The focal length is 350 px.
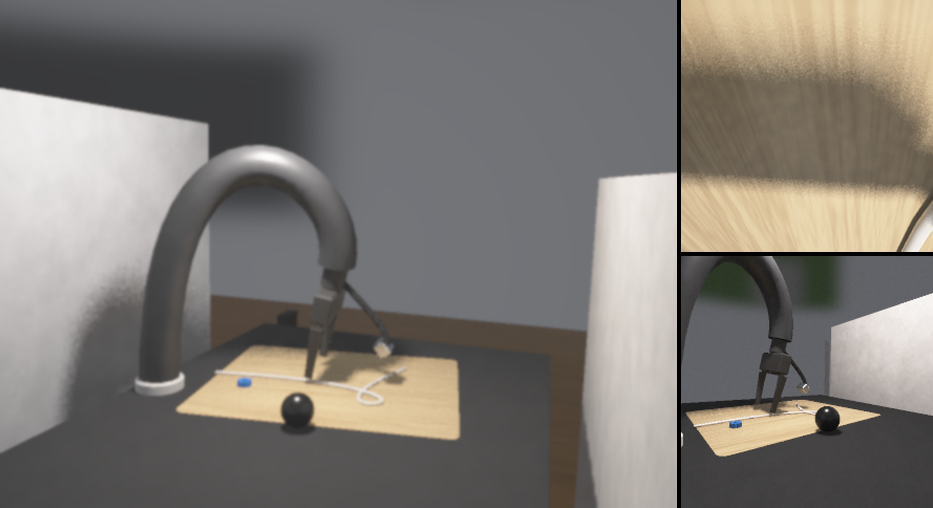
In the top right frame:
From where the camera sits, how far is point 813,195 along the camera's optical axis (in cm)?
14.2

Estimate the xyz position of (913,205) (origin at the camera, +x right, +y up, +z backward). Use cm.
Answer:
(4.3, -3.2, -13.9)

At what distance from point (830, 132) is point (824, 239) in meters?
0.088

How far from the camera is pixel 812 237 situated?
17.8cm

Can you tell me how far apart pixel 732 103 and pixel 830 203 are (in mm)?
66

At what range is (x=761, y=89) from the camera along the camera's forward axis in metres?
0.097

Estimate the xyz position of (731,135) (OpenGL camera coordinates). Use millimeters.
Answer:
(-25, -3, -116)

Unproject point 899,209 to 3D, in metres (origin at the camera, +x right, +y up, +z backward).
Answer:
(0.038, -0.035, -0.143)

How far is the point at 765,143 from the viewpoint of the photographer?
117mm

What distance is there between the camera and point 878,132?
0.106 meters

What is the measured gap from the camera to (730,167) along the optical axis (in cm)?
13.2

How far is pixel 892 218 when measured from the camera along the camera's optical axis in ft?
0.495

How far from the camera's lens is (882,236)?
0.167m

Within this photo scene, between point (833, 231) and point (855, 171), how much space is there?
0.056 meters

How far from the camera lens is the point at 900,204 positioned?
14.0 cm

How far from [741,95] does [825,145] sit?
32mm

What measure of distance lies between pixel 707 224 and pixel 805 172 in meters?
0.077
